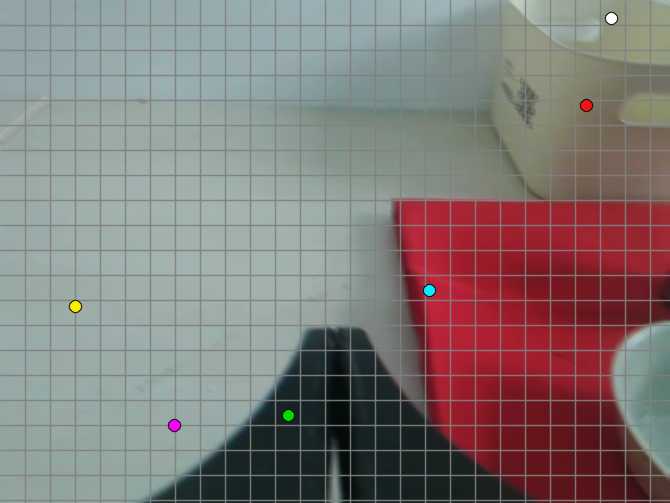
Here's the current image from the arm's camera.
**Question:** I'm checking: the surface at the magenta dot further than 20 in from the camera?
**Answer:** no

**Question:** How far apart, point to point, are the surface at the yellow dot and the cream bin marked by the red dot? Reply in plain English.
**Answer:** They're about 17.0 in apart.

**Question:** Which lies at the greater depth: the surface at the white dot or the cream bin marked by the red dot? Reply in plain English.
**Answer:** I'd go with the surface at the white dot.

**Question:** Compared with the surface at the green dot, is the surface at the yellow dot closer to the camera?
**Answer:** no

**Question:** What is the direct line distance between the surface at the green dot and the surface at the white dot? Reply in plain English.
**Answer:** roughly 26.7 in

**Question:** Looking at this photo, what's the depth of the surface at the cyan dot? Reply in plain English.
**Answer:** Approximately 14.4 in.

